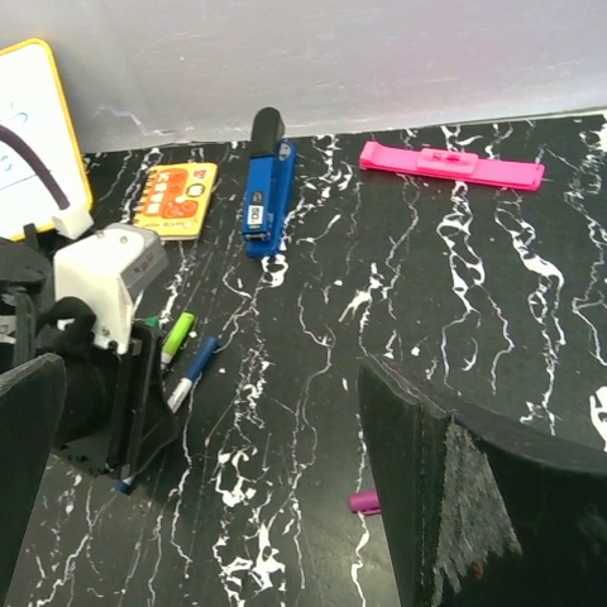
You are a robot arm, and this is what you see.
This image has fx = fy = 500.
### If the image were flipped so that left becomes right, which side of the blue stapler @ (271, 170) would the orange notebook @ (176, 196) be on, right or left?
right

### In pixel coordinates, is x of the purple cap @ (364, 502) minus x of the blue stapler @ (271, 170) negative or positive?
positive

### Is the list [the purple cap @ (364, 502), the orange notebook @ (176, 196)] already sorted by image x from smallest to largest, with x growing rightward?
no

### Moving your eyes upward from the bottom of the picture, which do you hit first: the purple cap @ (364, 502) or the orange notebook @ (176, 196)?
the purple cap

